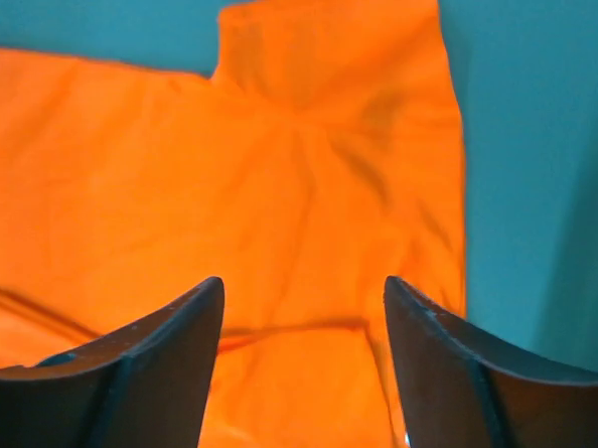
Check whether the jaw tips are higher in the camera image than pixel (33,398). yes
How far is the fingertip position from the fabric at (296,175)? 6 inches
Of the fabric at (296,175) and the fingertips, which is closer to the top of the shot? the fabric at (296,175)
